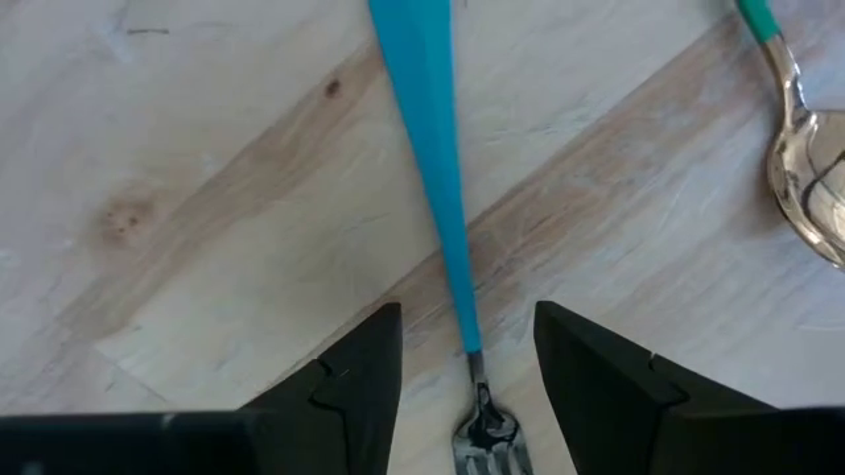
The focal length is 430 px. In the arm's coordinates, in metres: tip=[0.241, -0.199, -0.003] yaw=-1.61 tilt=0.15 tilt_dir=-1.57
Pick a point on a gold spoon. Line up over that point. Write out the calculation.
Gold spoon: at (807, 178)
Spot straight below the gripper: (453, 293)
Gap right in the picture ≈ 0.100 m
Gap up in the picture ≈ 0.031 m
Picture right, in the arm's axes = (cos(yaw), sin(yaw)) = (cos(-1.61), sin(-1.61)) = (-0.039, -0.999)
Picture up, in the arm's axes = (-sin(yaw), cos(yaw)) = (0.999, -0.039)
Move = gap right × picture right + gap up × picture up = 0.100 × (-0.039, -0.999) + 0.031 × (0.999, -0.039) = (0.027, -0.101) m
Target = tip + move = (0.241, -0.199) + (0.027, -0.101) = (0.268, -0.300) m
Distance to move = √(0.027² + (-0.101)²) = 0.105 m
Lined up before the move (within 0.02 m)? 0.105 ≥ 0.02, so no
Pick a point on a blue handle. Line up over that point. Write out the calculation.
Blue handle: at (436, 157)
Spot straight below the gripper: (453, 293)
Gap right in the picture ≈ -0.004 m
Gap up in the picture ≈ 0.038 m
Picture right, in the arm's axes = (cos(yaw), sin(yaw)) = (cos(-1.61), sin(-1.61)) = (-0.039, -0.999)
Picture up, in the arm's axes = (-sin(yaw), cos(yaw)) = (0.999, -0.039)
Move = gap right × picture right + gap up × picture up = -0.004 × (-0.039, -0.999) + 0.038 × (0.999, -0.039) = (0.038, 0.003) m
Target = tip + move = (0.241, -0.199) + (0.038, 0.003) = (0.279, -0.196) m
Distance to move = √(0.038² + 0.003²) = 0.038 m
Lined up before the move (within 0.02 m)? 0.038 ≥ 0.02, so no
